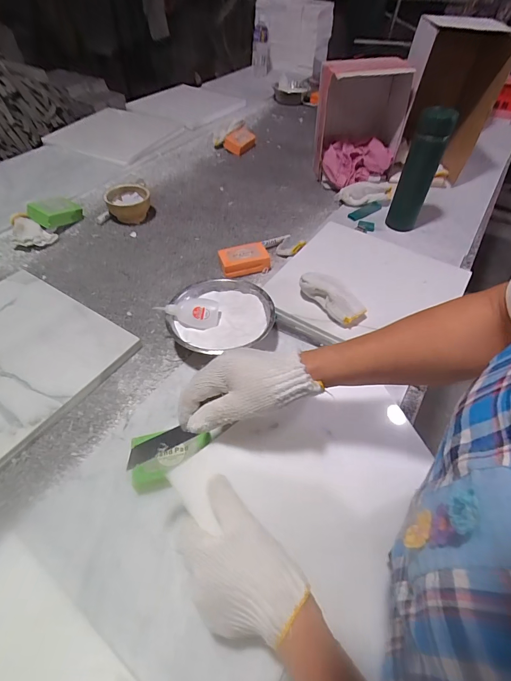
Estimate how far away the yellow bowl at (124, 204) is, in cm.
80.2
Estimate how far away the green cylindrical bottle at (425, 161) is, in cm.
72.7
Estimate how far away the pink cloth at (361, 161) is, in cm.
93.0
